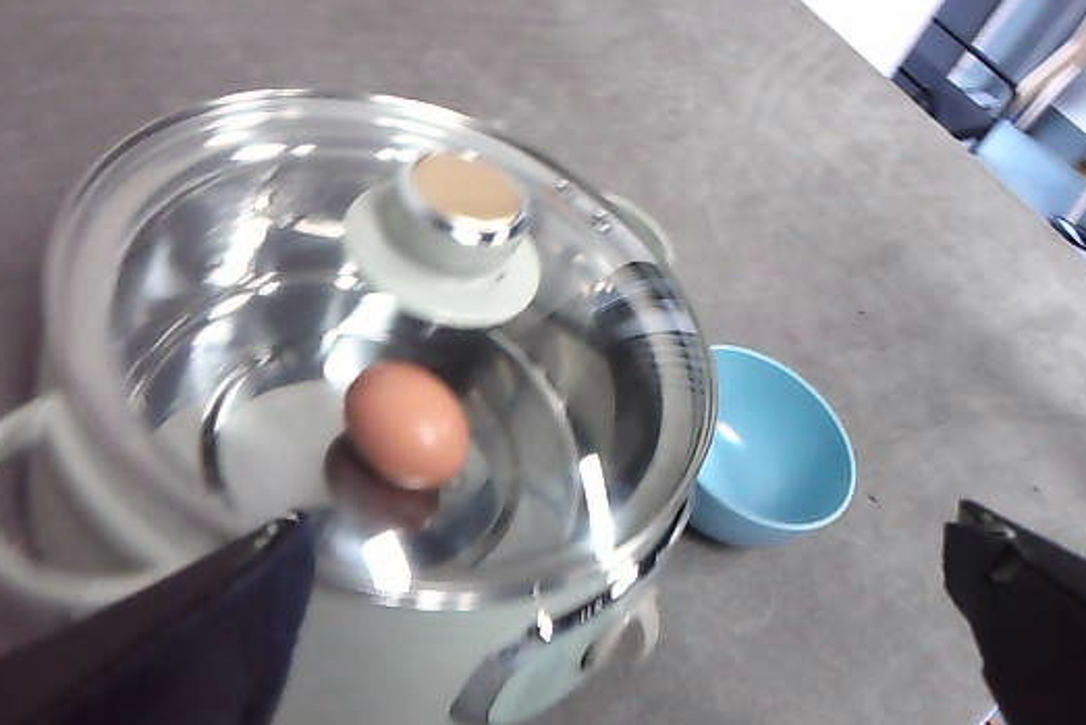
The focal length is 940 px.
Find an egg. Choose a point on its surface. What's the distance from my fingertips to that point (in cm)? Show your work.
Where the fingertips would meet: pixel (633, 536), depth ≈ 13.3 cm
Egg: pixel (408, 428), depth ≈ 40.0 cm
Ahead = object depth − fingertip depth = 40.0 − 13.3 = 26.7 cm
Right of the fingertips ≈ -9.6 cm
Down from the fingertips ≈ 0.8 cm
Total distance = √(ahead² + right² + down²) = √(26.7² + (-9.6)² + 0.8²) = 28.4 cm
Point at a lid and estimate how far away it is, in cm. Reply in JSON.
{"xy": [266, 246], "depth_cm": 39.5}
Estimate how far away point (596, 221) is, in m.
0.44
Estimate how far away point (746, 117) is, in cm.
85.4
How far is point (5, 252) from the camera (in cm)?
45.6
